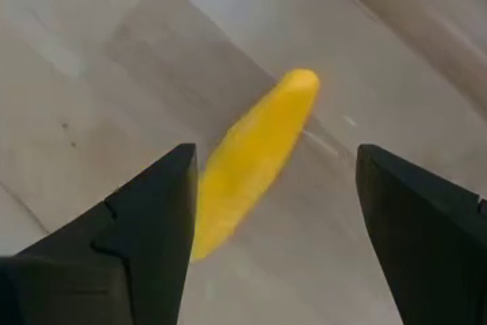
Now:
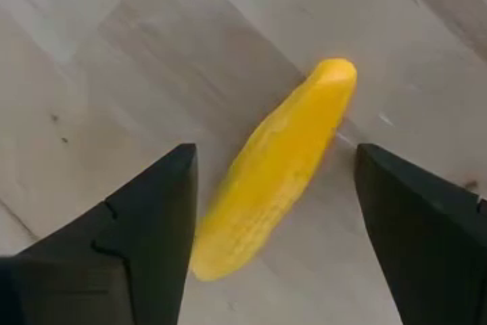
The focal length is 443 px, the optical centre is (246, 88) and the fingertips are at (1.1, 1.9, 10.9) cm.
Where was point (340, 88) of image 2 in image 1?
[305, 93]
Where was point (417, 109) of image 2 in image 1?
[376, 110]
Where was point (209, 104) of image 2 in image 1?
[194, 108]
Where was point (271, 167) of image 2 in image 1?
[244, 161]
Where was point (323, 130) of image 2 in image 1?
[292, 129]
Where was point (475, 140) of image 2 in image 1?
[431, 137]
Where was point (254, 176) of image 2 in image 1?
[229, 169]
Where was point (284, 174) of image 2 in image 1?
[256, 167]
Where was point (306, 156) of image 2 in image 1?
[275, 151]
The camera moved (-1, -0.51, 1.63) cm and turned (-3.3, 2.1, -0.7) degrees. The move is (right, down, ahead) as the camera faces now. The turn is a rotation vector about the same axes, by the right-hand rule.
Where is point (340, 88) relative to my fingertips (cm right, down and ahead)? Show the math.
Match in image 1: (305, 93)
Lens distortion: small
Corrected for the turn = (305, 93) rotated by (3.3, -2.1, 0.7) degrees = (289, 68)
Disparity in x = 289 - 340 = -51 px
Pixels from centre = 289 - 246 = 43 px
Depth = (focal length × move right - pixels from centre × move ahead) / disparity = (443 × (-1) - 43 × 1.63) / (-51) = (-443 - 70.09) / (-51) = -513.09 / (-51) = 10.1 cm
Right of the camera = (x - centre x) × depth / focal length = (340 - 246) × 10.1 / 443 = 2.1 cm
Down from the camera = (y - centre y) × depth / focal length = (88 - 88) × 10.1 / 443 = 0.0 cm
Offset = (right, down, depth) - fingertips = (2.1, 0.0, 10.1) - (1.1, 1.9, 10.9) = (1.0, -1.9, -0.8) cm
Between the fingers? no
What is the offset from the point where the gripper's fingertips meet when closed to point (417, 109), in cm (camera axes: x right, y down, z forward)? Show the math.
Match in image 1: (376, 110)
Lens distortion: small
Corrected for the turn = (376, 110) rotated by (3.3, -2.1, 0.7) degrees = (358, 86)
Disparity in x = 358 - 417 = -59 px
Pixels from centre = 358 - 246 = 112 px
Depth = (focal length × move right - pixels from centre × move ahead) / disparity = (443 × (-1) - 112 × 1.63) / (-59) = (-443 - 182.56) / (-59) = -625.56 / (-59) = 10.6 cm
Right of the camera = (x - centre x) × depth / focal length = (417 - 246) × 10.6 / 443 = 4.1 cm
Down from the camera = (y - centre y) × depth / focal length = (109 - 88) × 10.6 / 443 = 0.5 cm
Offset = (right, down, depth) - fingertips = (4.1, 0.5, 10.6) - (1.1, 1.9, 10.9) = (3.0, -1.4, -0.3) cm
Between the fingers? maybe
